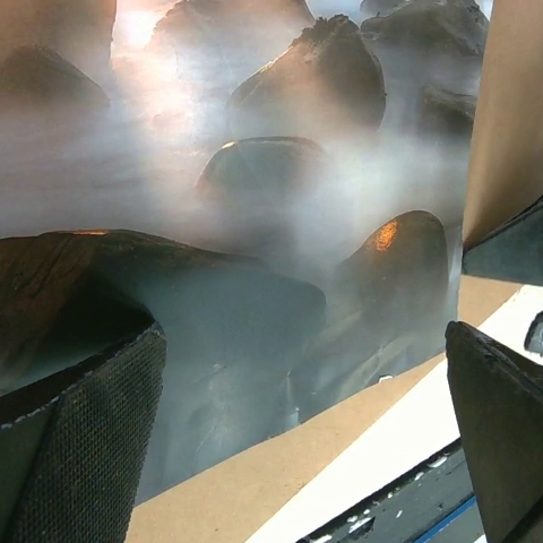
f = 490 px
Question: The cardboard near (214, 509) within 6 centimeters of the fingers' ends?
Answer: Nope

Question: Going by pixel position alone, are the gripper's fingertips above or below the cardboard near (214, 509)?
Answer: Above

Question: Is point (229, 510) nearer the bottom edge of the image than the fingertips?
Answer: Yep

